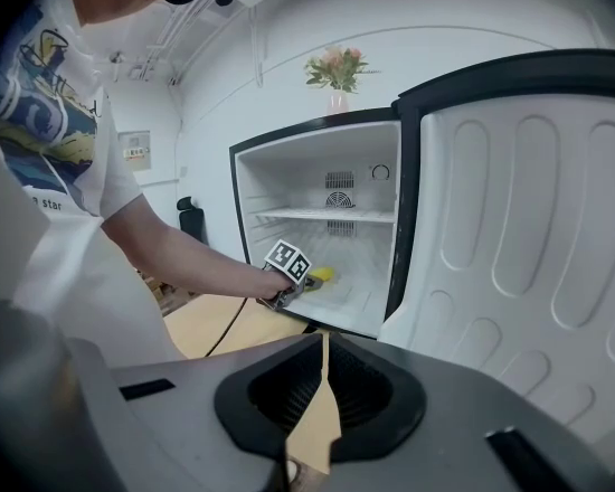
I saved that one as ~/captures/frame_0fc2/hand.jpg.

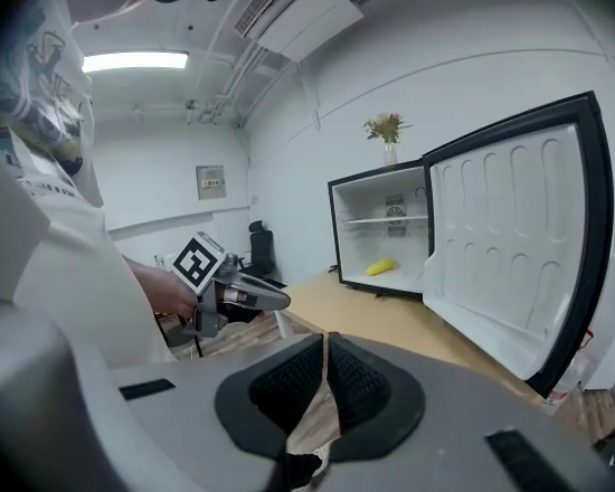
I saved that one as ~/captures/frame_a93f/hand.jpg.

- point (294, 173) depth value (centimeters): 196
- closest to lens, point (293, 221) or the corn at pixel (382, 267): corn at pixel (382, 267)
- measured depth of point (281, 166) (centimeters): 214
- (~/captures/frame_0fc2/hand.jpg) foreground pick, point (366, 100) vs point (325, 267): point (325, 267)
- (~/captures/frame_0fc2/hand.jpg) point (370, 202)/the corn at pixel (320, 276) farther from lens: corn at pixel (320, 276)
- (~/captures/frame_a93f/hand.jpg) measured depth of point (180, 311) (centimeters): 24
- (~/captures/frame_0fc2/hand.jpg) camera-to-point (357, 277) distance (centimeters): 52
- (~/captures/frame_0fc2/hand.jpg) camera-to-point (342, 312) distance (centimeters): 41
